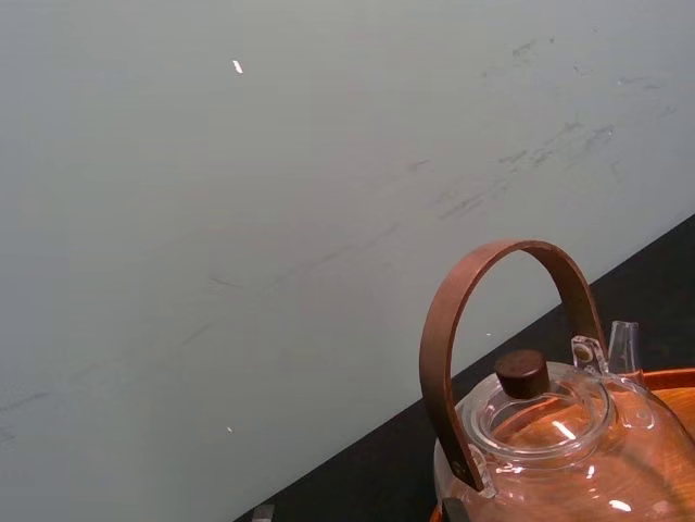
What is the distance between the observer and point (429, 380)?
19.9 cm

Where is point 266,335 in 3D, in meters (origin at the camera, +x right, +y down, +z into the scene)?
(-0.080, 0.070, 0.407)

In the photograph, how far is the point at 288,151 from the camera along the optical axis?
1.258ft

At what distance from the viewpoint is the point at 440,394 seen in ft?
0.64

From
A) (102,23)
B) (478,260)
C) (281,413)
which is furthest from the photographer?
(281,413)

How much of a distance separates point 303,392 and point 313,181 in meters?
0.21

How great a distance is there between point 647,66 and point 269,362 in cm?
51.9

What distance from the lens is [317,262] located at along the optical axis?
40.7 cm

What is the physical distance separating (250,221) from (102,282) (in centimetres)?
13.4

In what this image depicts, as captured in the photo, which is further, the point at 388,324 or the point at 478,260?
the point at 388,324

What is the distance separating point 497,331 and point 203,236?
12.60 inches

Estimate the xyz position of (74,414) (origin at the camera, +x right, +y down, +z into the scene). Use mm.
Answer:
(-243, 135, 375)

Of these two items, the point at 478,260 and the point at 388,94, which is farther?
the point at 388,94

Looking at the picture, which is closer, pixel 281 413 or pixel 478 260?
pixel 478 260

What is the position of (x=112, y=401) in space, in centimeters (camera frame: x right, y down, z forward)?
(-21.3, 12.6, 38.1)

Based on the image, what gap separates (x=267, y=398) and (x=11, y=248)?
0.25 meters

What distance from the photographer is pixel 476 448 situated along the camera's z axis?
8.74 inches

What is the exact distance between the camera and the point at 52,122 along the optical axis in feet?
1.10

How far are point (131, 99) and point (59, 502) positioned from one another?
362 mm

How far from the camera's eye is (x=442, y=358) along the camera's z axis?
0.636ft

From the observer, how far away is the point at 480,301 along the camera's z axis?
0.46 metres

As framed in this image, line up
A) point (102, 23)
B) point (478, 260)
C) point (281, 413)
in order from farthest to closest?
1. point (281, 413)
2. point (102, 23)
3. point (478, 260)

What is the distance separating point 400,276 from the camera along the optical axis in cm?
43.2
